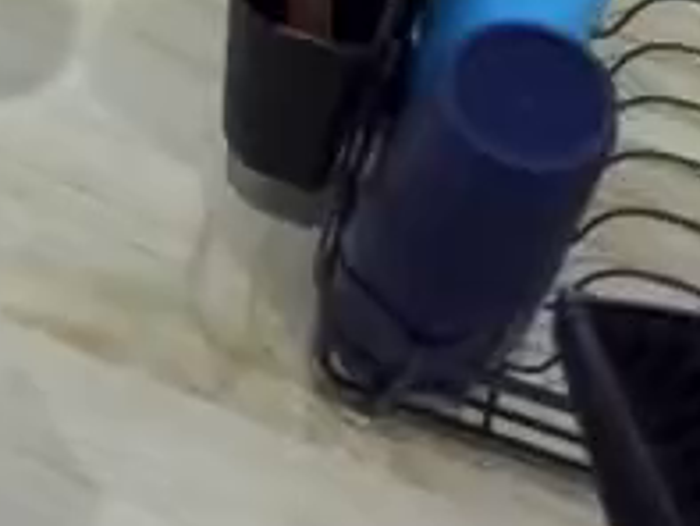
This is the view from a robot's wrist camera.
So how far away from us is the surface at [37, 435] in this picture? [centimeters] 45.5 centimeters.
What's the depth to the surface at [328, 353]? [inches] 19.0 inches.
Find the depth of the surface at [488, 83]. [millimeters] 366 millimeters.
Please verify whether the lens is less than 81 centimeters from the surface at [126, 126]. Yes.
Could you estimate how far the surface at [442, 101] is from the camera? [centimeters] 36.2 centimeters.
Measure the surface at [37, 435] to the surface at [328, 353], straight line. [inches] 4.3 inches.
